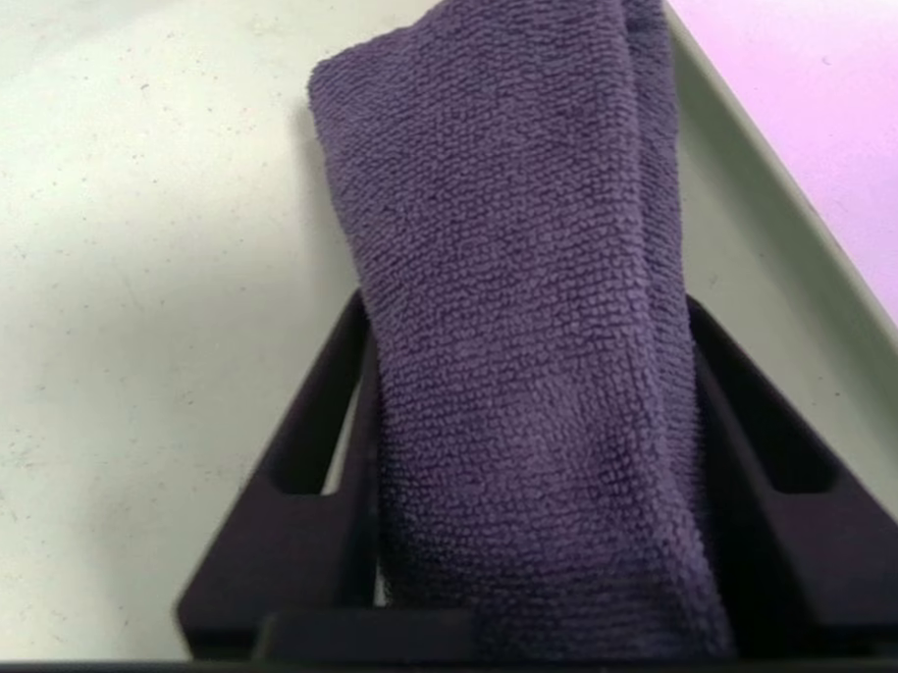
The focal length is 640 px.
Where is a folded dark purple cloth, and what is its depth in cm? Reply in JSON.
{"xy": [510, 212], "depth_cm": 9.9}
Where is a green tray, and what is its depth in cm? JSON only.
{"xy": [38, 261], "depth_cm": 13.6}
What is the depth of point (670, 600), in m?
0.08
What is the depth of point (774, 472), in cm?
9.3
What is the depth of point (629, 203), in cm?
9.2
